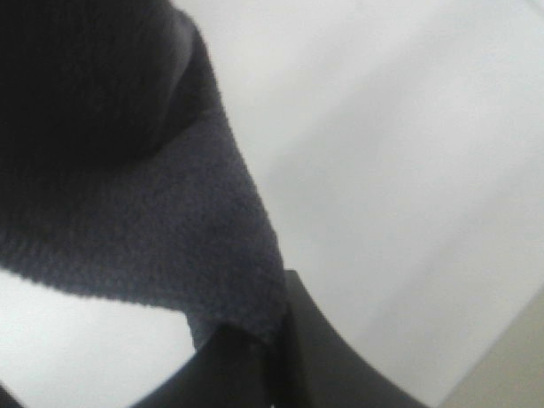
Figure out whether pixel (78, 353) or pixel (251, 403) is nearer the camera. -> Pixel (251, 403)
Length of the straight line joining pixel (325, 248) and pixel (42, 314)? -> 23.7 centimetres
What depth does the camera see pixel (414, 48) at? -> 41.1 centimetres
